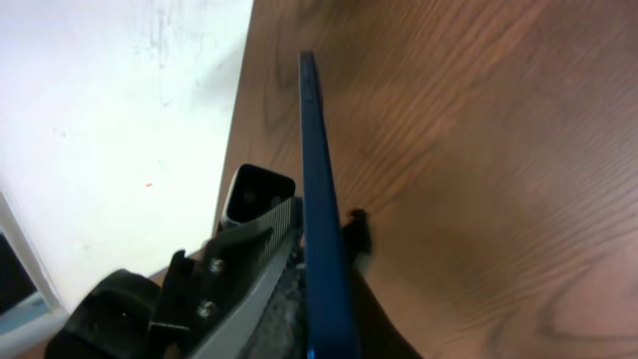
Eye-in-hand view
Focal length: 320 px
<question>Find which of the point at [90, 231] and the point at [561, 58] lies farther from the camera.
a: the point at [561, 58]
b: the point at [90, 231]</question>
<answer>b</answer>
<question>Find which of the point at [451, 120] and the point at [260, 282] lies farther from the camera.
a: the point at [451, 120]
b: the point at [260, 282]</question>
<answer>a</answer>
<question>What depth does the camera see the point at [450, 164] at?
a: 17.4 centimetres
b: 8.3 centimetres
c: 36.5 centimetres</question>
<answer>c</answer>
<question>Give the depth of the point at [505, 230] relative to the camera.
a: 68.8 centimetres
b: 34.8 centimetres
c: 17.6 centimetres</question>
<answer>b</answer>
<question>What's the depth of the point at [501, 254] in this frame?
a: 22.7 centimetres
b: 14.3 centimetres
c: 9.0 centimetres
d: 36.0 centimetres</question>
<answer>d</answer>
